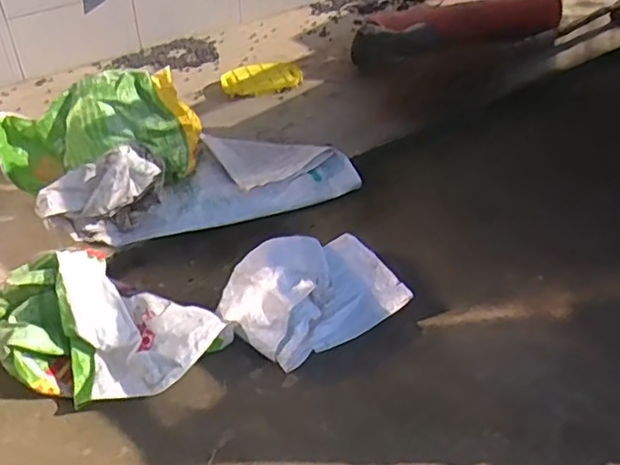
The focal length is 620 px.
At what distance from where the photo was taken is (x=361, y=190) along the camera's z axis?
2.330m

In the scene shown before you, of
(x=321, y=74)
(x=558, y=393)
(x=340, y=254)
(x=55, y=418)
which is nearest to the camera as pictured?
(x=55, y=418)

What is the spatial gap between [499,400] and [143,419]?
94.7cm

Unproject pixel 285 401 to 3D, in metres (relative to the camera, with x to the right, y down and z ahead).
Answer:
(-0.064, 0.433, 1.600)

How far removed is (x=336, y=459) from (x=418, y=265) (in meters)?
0.798

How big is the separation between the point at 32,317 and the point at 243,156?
3.335 feet

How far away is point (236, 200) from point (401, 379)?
878 millimetres

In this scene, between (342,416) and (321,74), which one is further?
(321,74)

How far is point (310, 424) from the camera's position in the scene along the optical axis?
1.576m

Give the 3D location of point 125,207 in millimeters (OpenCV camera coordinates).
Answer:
(-586, -80, 1963)

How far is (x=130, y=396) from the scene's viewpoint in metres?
1.571

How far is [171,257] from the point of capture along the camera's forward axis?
6.707 feet

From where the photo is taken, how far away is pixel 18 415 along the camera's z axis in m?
1.563

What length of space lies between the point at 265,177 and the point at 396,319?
0.802 m

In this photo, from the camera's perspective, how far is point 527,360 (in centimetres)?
177.6

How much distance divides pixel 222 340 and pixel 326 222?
2.183ft

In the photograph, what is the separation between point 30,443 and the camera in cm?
150.2

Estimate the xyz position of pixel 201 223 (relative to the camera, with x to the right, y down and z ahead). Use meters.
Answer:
(-0.369, -0.030, 2.096)

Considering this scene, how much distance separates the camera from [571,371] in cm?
173.1

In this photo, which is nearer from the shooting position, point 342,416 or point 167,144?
point 342,416

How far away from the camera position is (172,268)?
6.616 feet

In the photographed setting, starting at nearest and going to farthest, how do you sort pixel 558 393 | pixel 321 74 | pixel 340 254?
pixel 558 393
pixel 340 254
pixel 321 74

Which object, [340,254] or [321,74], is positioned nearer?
[340,254]
